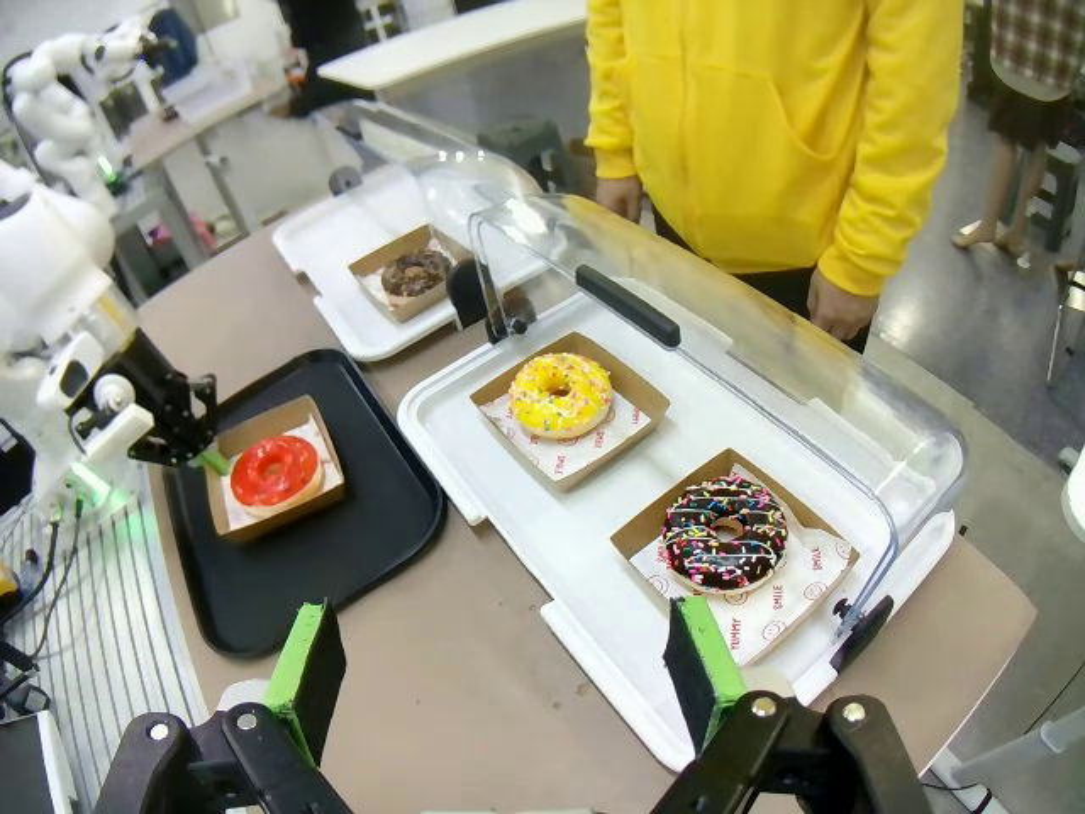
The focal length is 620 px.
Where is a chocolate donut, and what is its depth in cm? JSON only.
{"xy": [721, 567], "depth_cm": 42.5}
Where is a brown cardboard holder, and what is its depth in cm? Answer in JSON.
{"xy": [628, 382], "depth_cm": 59.0}
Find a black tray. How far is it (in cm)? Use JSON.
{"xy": [246, 589], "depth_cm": 59.2}
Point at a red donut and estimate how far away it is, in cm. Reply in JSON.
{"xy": [277, 473], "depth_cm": 63.0}
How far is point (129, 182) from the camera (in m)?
1.576
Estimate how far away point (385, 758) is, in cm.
43.9
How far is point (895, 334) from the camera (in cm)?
163.4
